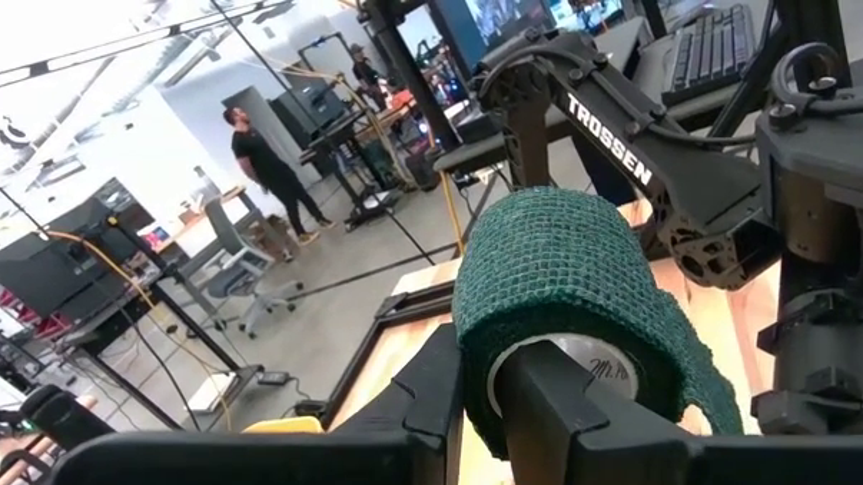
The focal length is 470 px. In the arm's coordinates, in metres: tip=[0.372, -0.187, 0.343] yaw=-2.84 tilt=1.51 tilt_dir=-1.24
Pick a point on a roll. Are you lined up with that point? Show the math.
Roll: pixel (553, 306)
Going straight down, the gripper lands at: (484, 342)
Error right in the image ≈ 0.019 m
Error up in the image ≈ -0.017 m (measured parallel to the ground, though from here the point appears above the landing spot)
Image right, in the arm's axes = (cos(yaw), sin(yaw)) = (cos(-2.84), sin(-2.84)) = (-0.955, -0.297)
Image up, in the arm's axes = (-sin(yaw), cos(yaw)) = (0.297, -0.955)
Move = error right × image right + error up × image up = 0.019 × (-0.955, -0.297) + (-0.017) × (0.297, -0.955) = (-0.023, 0.011) m
Target = tip + move = (0.372, -0.187) + (-0.023, 0.011) = (0.349, -0.176) m
Distance to move = √((-0.023)² + 0.011²) = 0.025 m
Lined up (within 0.02 m)? 0.025 ≥ 0.02, so no
